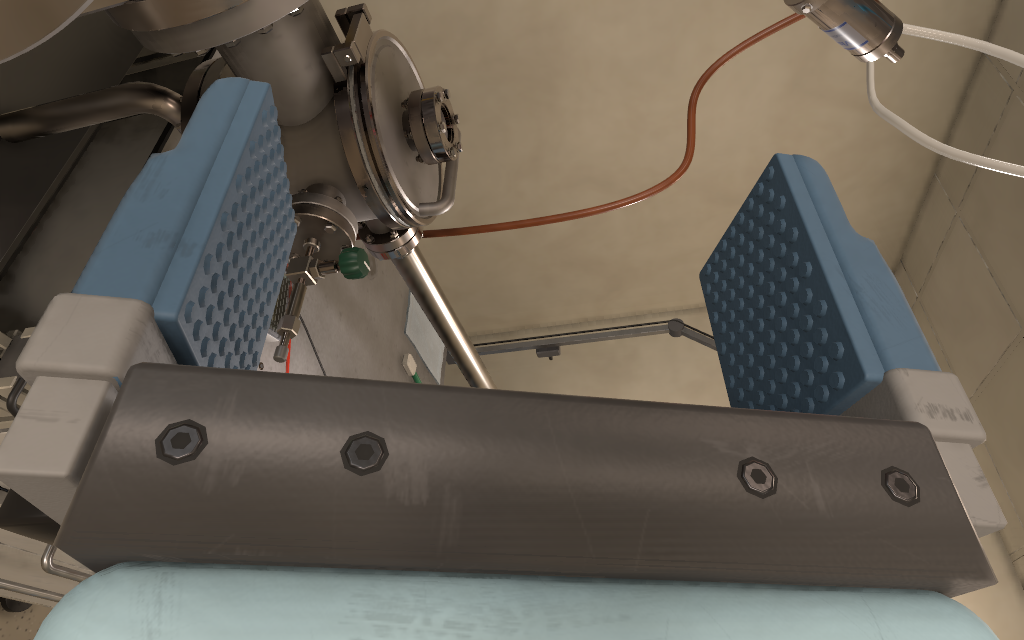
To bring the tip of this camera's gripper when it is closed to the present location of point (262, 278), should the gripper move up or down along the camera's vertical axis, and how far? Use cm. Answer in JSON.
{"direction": "down", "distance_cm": 1.9}

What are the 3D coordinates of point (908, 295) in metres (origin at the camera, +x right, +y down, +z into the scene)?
(2.053, -0.127, 3.156)

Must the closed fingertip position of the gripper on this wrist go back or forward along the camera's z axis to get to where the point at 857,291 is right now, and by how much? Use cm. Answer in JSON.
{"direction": "back", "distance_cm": 3.0}

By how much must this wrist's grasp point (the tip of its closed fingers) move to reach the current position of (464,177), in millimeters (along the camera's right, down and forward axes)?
(-221, -630, 2681)

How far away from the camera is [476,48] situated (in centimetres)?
229.3

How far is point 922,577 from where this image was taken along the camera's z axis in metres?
0.065

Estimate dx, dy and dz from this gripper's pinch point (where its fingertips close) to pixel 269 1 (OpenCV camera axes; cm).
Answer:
(-16.8, -19.2, 29.0)

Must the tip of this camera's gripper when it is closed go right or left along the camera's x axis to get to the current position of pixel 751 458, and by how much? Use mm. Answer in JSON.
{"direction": "right", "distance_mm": 26}

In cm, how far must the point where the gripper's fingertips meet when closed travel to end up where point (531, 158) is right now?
267.5

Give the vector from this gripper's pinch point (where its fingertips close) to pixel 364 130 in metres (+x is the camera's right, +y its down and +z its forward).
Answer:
(-0.125, -0.132, 0.381)

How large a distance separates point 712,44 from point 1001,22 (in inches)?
38.30

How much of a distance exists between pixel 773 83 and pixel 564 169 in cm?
90.3

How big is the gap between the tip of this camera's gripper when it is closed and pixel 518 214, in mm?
2909

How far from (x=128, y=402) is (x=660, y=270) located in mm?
3375

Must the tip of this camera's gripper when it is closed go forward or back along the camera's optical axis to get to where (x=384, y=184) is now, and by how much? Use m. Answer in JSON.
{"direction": "forward", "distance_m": 0.406}

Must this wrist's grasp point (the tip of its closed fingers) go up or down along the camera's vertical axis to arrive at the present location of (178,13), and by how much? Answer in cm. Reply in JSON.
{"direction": "up", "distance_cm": 17.6}

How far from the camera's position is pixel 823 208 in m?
0.110

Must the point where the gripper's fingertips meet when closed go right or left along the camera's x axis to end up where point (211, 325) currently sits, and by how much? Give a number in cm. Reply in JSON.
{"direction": "left", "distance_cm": 4.6}

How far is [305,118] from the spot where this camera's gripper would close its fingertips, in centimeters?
46.6

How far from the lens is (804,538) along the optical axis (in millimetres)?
65
